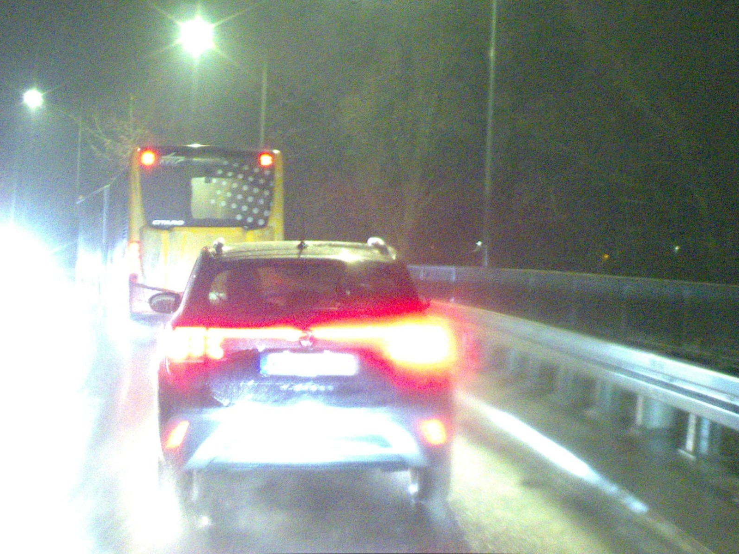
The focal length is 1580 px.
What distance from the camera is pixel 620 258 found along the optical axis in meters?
31.5

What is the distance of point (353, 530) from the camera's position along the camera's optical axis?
8.17 meters

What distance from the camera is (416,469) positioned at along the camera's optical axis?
8236 mm

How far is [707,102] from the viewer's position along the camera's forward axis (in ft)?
102

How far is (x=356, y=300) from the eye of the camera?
829cm

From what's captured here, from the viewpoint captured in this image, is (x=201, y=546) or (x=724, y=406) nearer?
(x=201, y=546)

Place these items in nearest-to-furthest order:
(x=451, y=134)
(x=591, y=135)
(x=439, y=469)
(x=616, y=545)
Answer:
1. (x=616, y=545)
2. (x=439, y=469)
3. (x=591, y=135)
4. (x=451, y=134)

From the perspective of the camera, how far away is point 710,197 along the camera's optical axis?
3508 cm

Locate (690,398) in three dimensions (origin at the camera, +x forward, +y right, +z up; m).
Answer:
(9.99, 2.03, -0.76)

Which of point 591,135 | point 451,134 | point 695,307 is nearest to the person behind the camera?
point 695,307

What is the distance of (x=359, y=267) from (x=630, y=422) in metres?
5.17

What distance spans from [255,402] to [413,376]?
0.83m

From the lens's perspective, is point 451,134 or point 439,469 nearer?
point 439,469

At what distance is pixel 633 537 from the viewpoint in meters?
8.25

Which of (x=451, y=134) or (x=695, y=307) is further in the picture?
(x=451, y=134)

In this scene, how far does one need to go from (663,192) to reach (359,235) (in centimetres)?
2624

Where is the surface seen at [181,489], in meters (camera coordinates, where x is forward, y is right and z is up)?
(8.12, -0.96, -1.08)

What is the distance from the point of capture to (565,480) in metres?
10.1

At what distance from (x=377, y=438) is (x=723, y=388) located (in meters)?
2.34

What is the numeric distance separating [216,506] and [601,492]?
104 inches

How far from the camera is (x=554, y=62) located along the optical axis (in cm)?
4198

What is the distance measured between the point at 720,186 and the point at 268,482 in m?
27.6

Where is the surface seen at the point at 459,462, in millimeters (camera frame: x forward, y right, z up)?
(8300, 471, -969)
